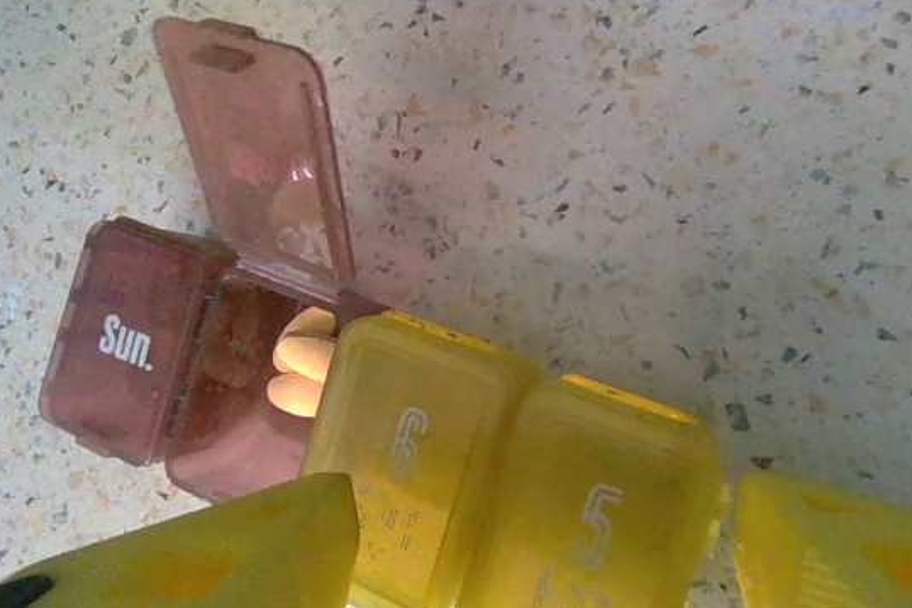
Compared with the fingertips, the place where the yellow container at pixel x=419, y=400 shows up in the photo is higher.
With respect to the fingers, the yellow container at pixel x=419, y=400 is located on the left.
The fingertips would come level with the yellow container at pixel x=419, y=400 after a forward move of 0.8 cm.
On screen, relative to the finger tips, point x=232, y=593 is lower.
